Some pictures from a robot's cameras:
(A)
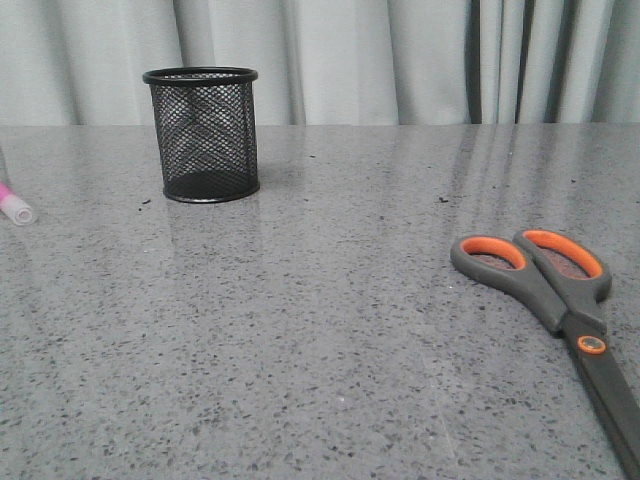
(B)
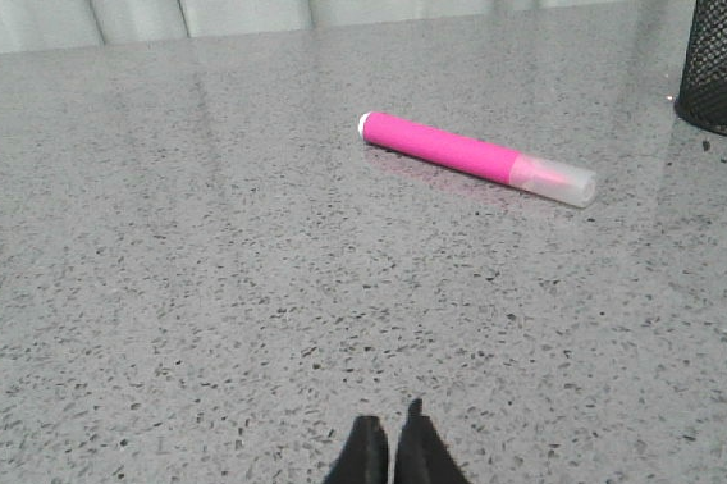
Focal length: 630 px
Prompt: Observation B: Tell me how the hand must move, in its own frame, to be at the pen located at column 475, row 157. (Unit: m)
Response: Right: 0.041 m / up: 0.024 m / forward: 0.194 m

